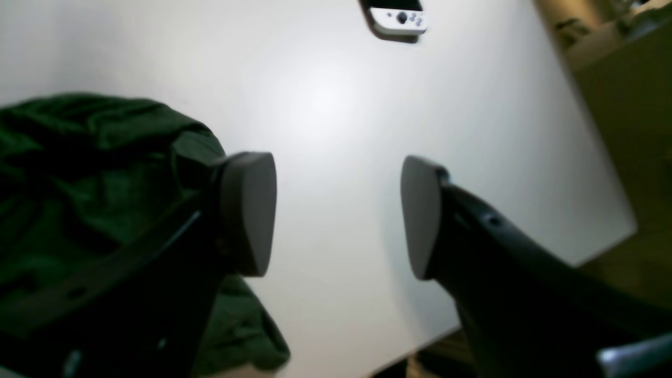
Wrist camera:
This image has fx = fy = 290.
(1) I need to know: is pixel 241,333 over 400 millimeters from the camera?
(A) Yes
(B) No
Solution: (B)
